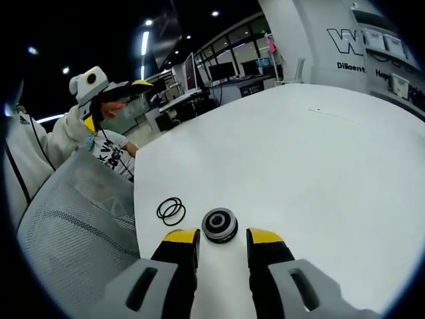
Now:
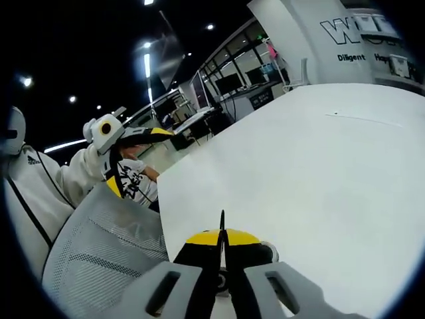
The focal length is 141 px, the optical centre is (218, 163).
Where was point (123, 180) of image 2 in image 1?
[104, 153]
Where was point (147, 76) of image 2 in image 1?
[143, 53]
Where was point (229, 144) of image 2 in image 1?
[209, 124]
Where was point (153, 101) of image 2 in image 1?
[144, 79]
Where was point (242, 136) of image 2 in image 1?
[223, 118]
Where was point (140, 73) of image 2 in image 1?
[136, 50]
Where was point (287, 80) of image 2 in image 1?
[281, 76]
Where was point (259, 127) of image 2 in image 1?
[241, 112]
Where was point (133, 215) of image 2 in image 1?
[108, 181]
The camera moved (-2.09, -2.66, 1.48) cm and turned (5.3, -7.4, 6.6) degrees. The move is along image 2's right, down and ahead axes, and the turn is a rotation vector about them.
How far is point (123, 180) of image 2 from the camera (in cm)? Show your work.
Match in image 1: (104, 153)
Lens distortion: too large to triangulate
Depth ~ 77.6 cm
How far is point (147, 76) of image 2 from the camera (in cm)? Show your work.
Match in image 1: (143, 53)
Lens distortion: too large to triangulate
Depth ~ 287.5 cm
